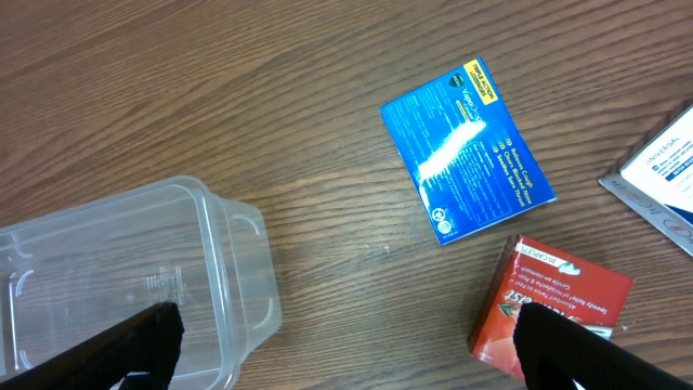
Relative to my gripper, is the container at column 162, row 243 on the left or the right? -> left
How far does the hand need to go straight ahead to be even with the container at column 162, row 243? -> 208 mm
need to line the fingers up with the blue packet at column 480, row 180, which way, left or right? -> right
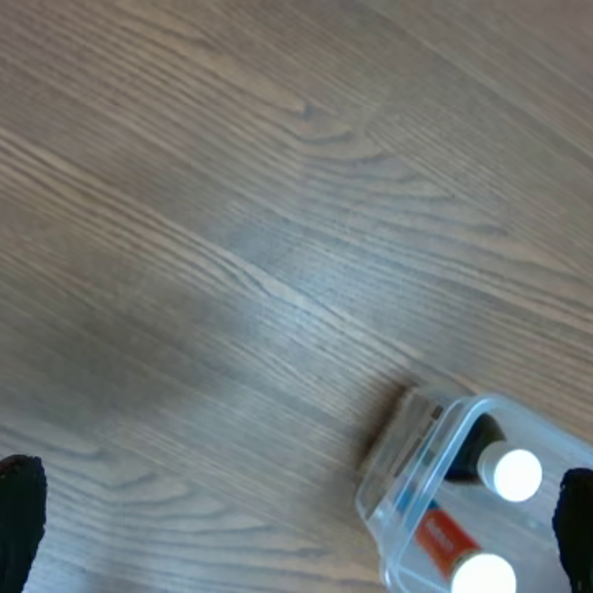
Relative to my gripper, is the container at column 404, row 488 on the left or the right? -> right
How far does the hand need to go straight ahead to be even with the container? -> 180 mm
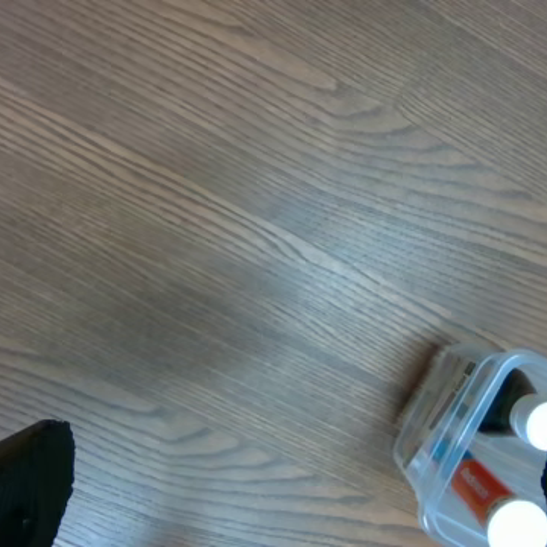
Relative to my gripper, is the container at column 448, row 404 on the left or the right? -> right
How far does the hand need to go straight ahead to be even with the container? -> 197 mm
